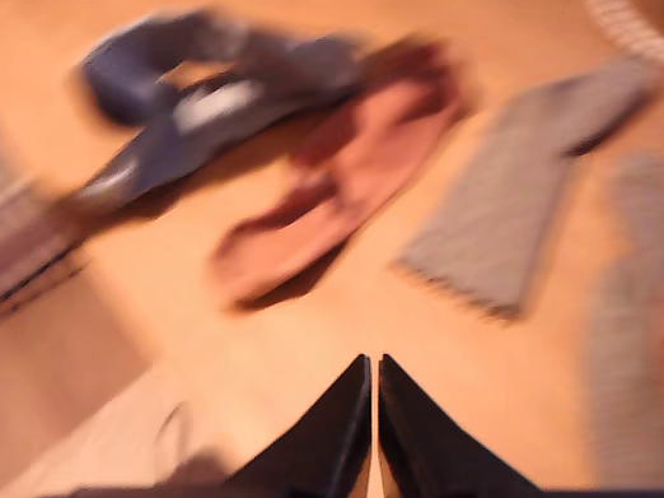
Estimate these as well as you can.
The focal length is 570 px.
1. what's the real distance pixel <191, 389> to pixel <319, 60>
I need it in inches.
9.6 inches
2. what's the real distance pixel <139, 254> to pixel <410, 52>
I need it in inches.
9.7 inches
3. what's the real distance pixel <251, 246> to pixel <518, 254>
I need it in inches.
6.9 inches
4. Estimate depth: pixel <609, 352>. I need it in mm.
318 millimeters
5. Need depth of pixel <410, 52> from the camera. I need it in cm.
43.3 centimeters
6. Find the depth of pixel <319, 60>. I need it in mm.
420 millimeters
